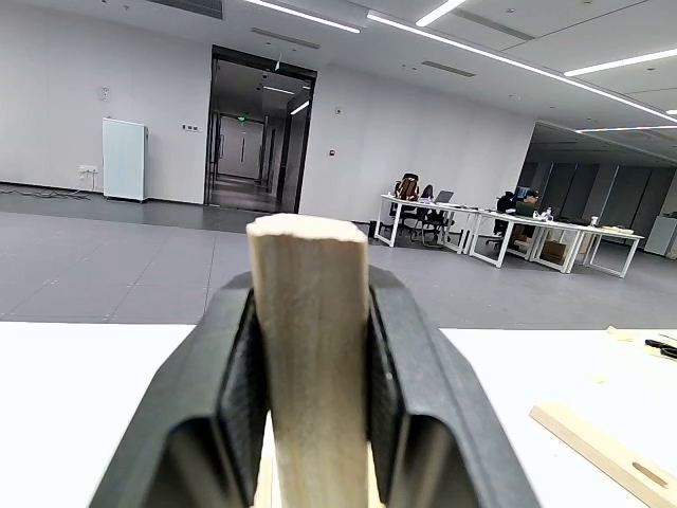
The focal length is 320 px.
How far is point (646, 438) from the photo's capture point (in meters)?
0.390

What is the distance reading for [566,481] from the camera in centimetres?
30.9

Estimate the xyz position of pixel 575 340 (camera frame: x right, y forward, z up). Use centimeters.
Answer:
(50.7, 67.6, -15.5)

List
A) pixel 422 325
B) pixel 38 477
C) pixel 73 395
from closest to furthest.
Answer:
1. pixel 422 325
2. pixel 38 477
3. pixel 73 395

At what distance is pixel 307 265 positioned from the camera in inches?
2.49

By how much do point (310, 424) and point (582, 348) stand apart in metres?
0.760

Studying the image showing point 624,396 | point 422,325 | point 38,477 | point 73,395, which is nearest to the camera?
point 422,325

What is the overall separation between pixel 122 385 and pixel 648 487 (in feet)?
1.733

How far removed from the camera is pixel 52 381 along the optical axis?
31.9 centimetres

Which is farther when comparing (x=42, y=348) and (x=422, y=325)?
(x=42, y=348)

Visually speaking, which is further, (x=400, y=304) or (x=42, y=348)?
(x=42, y=348)

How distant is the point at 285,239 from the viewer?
2.41 inches

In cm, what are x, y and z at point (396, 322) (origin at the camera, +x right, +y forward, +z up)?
(1.2, 6.5, -1.1)

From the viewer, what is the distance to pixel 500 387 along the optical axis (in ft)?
1.472

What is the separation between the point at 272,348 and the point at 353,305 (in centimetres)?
2.0

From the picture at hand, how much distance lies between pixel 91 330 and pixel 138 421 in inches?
18.17

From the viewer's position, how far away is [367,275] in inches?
2.61

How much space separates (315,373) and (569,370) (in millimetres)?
629

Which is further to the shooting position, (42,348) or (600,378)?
(600,378)

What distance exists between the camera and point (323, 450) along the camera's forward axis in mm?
76

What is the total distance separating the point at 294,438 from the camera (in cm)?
7.5

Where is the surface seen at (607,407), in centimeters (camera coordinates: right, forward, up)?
(38.1, 44.7, -19.7)

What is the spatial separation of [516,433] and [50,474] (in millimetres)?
437
